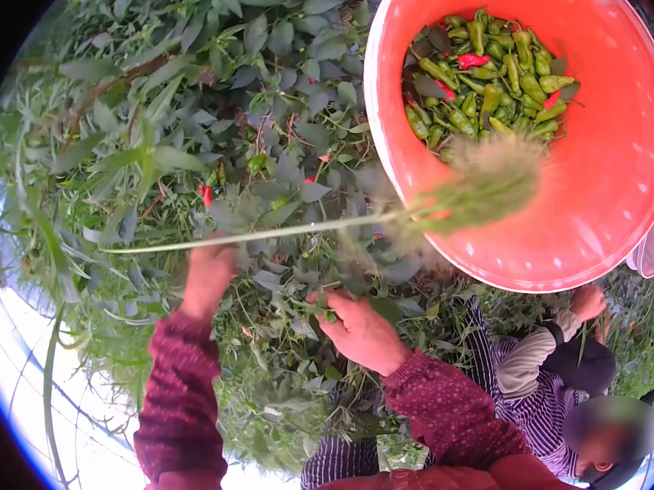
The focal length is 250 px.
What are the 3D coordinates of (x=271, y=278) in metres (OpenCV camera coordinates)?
(-0.084, 0.050, 0.371)

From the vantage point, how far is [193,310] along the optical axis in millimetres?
262

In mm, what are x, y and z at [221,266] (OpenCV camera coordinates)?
(-131, 26, 293)

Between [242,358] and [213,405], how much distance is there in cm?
36.1

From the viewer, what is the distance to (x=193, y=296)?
26.9 centimetres

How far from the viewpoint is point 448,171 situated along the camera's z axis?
1.051ft

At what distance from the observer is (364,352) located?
259 millimetres

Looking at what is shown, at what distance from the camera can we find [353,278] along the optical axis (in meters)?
0.28

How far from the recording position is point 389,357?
9.92 inches

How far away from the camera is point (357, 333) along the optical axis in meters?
0.26

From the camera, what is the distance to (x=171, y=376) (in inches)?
8.83

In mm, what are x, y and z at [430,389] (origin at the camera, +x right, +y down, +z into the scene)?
(107, 153, 218)

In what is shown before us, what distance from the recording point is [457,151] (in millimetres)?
316
